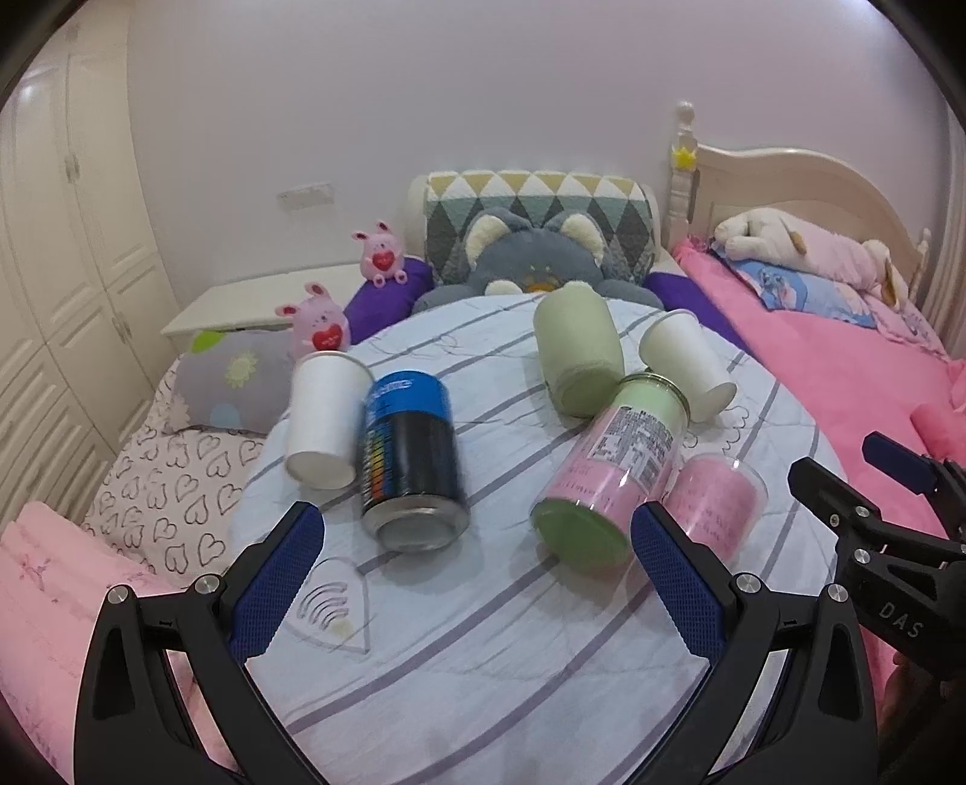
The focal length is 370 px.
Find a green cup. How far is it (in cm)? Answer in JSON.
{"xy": [576, 357], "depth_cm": 28.1}
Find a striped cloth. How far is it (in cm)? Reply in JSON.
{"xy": [483, 651], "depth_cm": 17.0}
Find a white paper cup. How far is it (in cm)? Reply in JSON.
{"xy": [322, 416], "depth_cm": 24.2}
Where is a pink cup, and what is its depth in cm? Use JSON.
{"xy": [715, 504], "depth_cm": 17.2}
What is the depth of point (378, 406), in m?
0.244
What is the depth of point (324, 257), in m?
1.277
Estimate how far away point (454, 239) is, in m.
0.973
